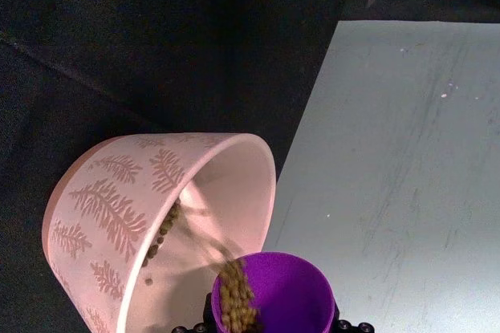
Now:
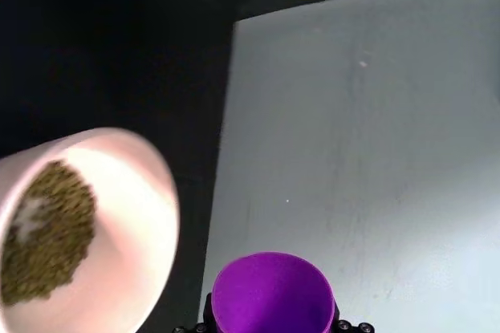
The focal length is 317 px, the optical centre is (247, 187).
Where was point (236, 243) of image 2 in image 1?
[265, 243]
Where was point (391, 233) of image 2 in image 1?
[429, 275]
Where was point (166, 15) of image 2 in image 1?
[285, 8]
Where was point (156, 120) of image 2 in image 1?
[248, 115]
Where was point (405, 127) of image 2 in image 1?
[472, 171]
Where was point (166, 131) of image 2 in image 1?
[253, 128]
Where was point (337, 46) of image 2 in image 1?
[420, 69]
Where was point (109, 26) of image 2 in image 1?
[239, 11]
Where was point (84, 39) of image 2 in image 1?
[216, 21]
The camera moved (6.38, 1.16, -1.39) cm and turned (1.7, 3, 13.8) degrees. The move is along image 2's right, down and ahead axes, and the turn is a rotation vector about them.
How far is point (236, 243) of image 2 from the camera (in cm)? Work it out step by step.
Match in image 1: (265, 243)
Lens distortion: small
With the camera's turn undone = (265, 243) rotated by (-1.7, -3, -13.8) degrees = (263, 249)
Disparity in x = 263 - 236 = 27 px
Pixels from centre = 263 - 247 = 16 px
Depth = (focal length * move right - pixels from centre * move ahead) / disparity = (317 * 6.38 - 16 * (-1.39)) / 27 = (2022.46 - (-22.24)) / 27 = 2044.7 / 27 = 75.7 cm
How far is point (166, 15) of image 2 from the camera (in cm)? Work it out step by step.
Match in image 1: (285, 8)
Lens distortion: small
With the camera's turn undone = (285, 8) rotated by (-1.7, -3, -13.8) degrees = (226, 19)
Disparity in x = 226 - 166 = 60 px
Pixels from centre = 226 - 247 = -21 px
Depth = (focal length * move right - pixels from centre * move ahead) / disparity = (317 * 6.38 - (-21) * (-1.39)) / 60 = (2022.46 - 29.19) / 60 = 1993.27 / 60 = 33.2 cm
